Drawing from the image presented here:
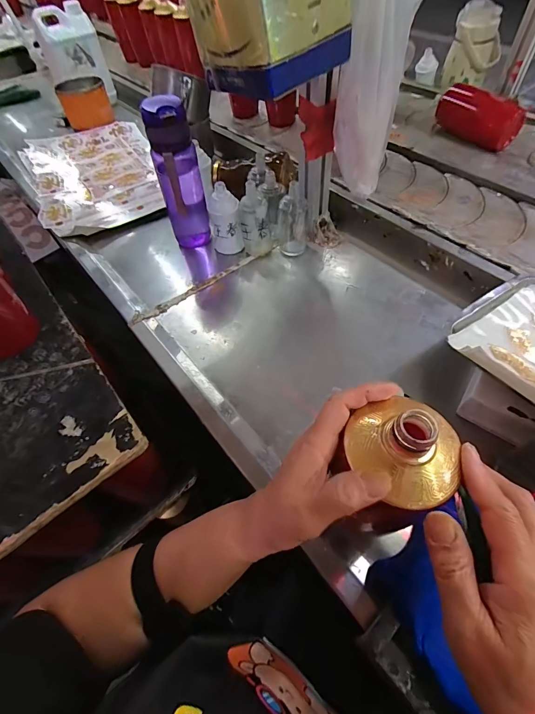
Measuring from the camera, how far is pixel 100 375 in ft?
1.283

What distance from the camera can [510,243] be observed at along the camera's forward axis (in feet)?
1.824

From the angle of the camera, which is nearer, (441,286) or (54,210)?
(441,286)

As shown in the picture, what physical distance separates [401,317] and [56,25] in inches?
44.99

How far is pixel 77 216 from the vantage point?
69.6cm

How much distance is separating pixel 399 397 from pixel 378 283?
1.217 ft

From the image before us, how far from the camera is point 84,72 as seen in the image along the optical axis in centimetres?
93.0

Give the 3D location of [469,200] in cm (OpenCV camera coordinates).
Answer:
(38.2, -29.5, 62.5)

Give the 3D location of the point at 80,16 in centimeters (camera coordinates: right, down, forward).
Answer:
(-50.0, -90.7, 88.1)

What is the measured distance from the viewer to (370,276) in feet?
1.902

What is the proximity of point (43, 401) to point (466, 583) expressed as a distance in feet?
1.381

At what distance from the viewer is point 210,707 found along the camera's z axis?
0.681 ft

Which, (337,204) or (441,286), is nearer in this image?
(441,286)

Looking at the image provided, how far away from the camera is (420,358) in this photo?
18.43 inches

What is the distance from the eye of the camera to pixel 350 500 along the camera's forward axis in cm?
19.8

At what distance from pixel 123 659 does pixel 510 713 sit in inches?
9.46

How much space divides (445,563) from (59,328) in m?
0.473

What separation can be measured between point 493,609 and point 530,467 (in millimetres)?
231

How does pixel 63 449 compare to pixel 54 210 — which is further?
pixel 54 210

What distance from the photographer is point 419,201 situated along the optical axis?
0.639 metres

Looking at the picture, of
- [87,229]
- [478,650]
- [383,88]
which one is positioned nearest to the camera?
[478,650]

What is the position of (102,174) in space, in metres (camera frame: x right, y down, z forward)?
(-0.392, -0.433, 0.784)

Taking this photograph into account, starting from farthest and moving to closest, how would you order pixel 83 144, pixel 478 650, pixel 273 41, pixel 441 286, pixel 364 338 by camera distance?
pixel 83 144 > pixel 441 286 > pixel 364 338 > pixel 273 41 > pixel 478 650
